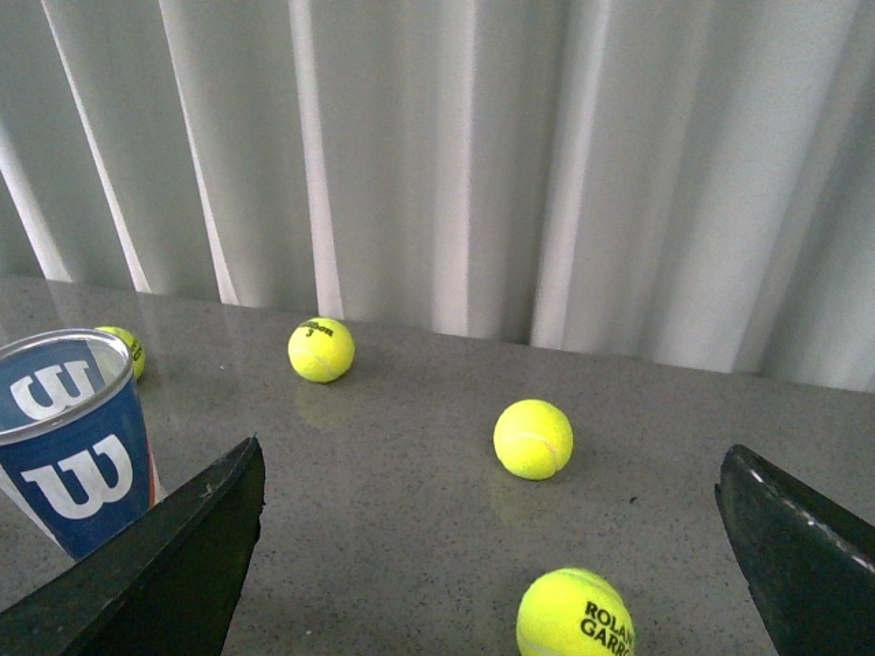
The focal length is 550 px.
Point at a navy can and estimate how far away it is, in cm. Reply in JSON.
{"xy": [77, 465], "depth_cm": 23.0}
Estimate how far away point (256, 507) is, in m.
0.096
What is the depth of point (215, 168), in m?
0.625
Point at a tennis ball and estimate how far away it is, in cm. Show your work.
Location: (572, 611)
Edges: (518, 612), (628, 612)
Size in the image = 628 - 518 = 110 px
Real size ≈ 6.3 cm
Distance from the camera = focal length × real size / size in the image = 550 × 6.3 / 110 = 31.5 cm
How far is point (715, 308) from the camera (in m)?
0.603
